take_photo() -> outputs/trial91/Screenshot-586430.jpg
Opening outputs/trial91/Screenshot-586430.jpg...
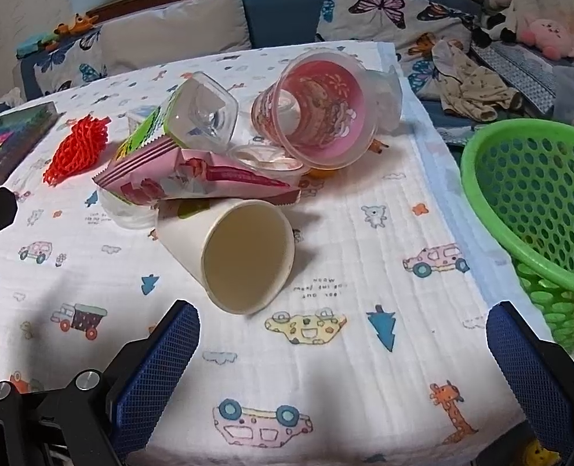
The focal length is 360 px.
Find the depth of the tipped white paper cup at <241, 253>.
Approximately 8.1 inches
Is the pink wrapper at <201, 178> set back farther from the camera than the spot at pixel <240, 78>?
No
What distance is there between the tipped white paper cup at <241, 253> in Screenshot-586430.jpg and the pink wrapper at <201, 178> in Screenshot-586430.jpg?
Approximately 2.0 inches
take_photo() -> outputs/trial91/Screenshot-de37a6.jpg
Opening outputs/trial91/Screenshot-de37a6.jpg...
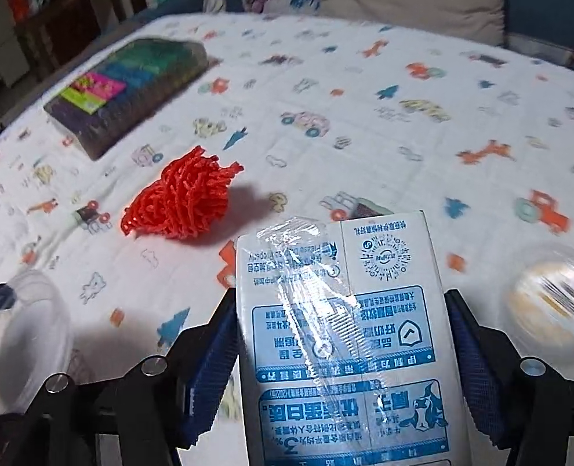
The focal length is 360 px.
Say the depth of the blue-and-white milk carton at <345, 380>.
Approximately 3.6 inches
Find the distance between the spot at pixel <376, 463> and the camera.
Approximately 3.1 inches
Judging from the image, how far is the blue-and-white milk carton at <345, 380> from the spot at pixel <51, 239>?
Approximately 12.7 inches
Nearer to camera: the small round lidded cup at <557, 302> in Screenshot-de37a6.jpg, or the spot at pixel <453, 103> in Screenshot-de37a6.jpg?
The small round lidded cup at <557, 302> in Screenshot-de37a6.jpg
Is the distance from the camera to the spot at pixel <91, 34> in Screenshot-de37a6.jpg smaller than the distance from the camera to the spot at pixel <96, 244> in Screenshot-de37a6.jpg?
No
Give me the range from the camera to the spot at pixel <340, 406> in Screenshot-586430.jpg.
Approximately 7.0 inches
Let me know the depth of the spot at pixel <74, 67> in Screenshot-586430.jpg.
Approximately 47.6 inches
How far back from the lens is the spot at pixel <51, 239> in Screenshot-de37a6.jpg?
Approximately 11.7 inches
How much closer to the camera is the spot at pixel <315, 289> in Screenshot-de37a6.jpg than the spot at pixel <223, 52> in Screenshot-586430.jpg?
42.2 inches
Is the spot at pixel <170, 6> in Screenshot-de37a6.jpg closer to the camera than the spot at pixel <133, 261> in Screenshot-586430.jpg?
No
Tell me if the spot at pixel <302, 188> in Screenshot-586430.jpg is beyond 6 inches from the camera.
Yes
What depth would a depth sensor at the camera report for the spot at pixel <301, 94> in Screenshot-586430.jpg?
Approximately 10.4 inches
